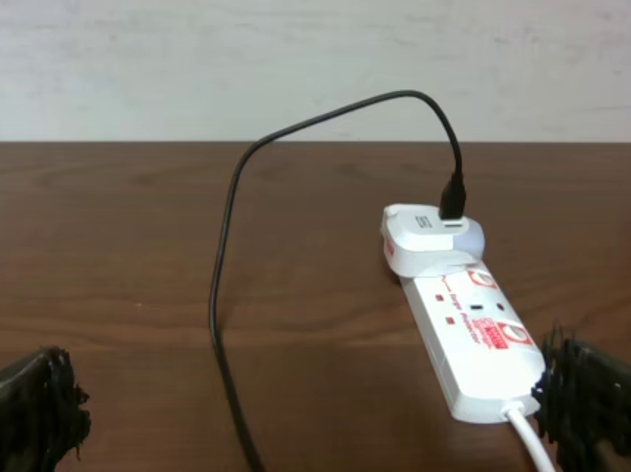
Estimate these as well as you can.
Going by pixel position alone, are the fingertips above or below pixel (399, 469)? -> above
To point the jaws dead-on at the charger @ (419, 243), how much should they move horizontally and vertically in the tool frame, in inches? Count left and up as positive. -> [-3.2, -3.4]
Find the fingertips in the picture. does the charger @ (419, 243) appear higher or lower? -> higher
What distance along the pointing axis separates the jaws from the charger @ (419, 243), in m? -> 0.229
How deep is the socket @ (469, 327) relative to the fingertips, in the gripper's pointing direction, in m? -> 0.178
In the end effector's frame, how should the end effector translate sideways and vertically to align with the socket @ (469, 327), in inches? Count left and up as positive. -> [-4.2, -4.8]
